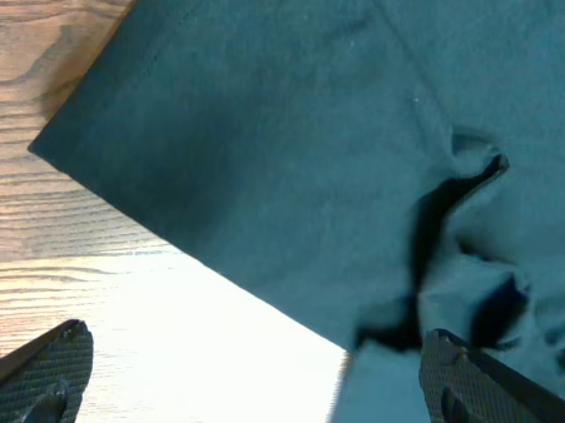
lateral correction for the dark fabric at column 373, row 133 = Right.
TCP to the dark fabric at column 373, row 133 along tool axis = 14.4 centimeters.
